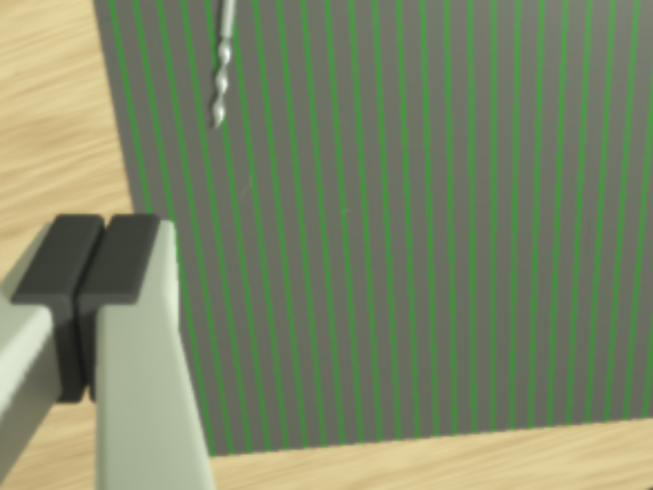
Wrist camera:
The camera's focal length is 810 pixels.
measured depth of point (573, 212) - 0.339 metres
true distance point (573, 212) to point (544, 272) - 0.030 metres
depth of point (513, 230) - 0.341 metres
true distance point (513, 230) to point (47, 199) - 0.192 metres
